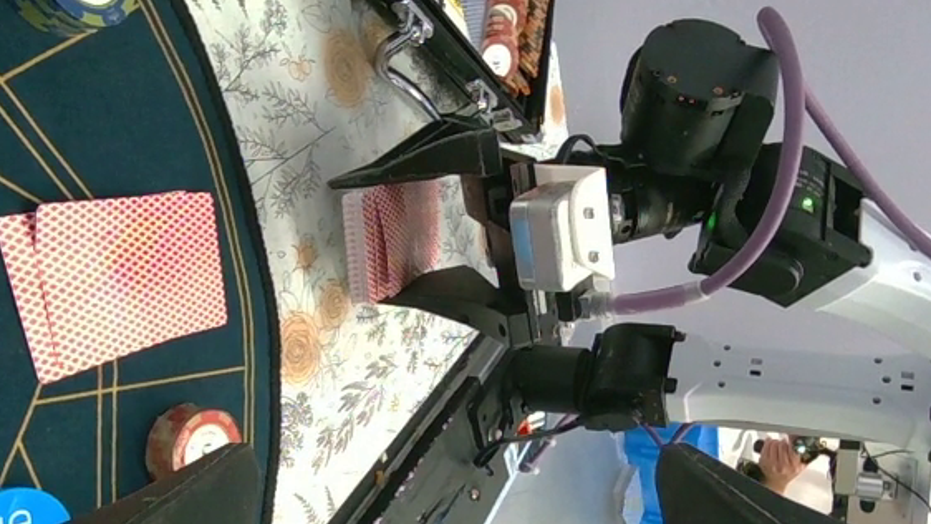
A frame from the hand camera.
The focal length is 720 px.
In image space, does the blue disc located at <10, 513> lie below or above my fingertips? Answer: below
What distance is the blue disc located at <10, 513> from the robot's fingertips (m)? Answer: 0.198
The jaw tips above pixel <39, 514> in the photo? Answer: yes
